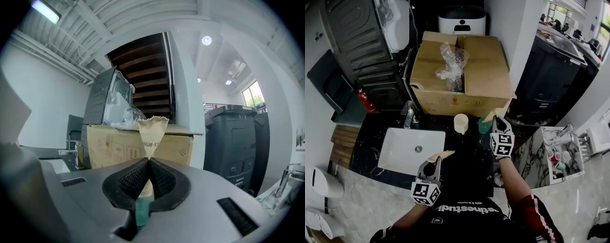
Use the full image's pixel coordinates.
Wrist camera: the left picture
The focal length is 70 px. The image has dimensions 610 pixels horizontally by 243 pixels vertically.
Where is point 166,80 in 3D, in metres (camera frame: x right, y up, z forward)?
(0.335, 0.918, 1.464)

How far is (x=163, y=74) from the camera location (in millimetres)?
1389

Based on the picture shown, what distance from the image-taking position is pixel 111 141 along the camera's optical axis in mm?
240

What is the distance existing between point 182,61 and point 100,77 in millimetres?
1128

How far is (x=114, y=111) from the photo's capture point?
31.03 inches

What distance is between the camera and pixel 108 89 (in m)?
0.74

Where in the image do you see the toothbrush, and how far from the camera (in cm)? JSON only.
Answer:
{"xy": [152, 130], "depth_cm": 10.7}

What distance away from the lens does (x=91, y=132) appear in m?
0.30

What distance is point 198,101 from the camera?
401 millimetres

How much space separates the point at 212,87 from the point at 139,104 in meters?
4.05

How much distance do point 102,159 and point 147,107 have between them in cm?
194.6

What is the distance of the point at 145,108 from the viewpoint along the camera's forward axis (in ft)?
7.24

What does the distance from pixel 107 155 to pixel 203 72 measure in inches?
184.54

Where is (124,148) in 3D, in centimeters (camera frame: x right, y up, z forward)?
(-8.9, -8.8, 21.9)

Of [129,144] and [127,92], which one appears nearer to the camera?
[129,144]

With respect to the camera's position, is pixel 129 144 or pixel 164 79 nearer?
pixel 129 144

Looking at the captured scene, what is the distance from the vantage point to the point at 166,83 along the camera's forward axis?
58.39 inches

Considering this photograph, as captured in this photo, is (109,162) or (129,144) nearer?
(129,144)
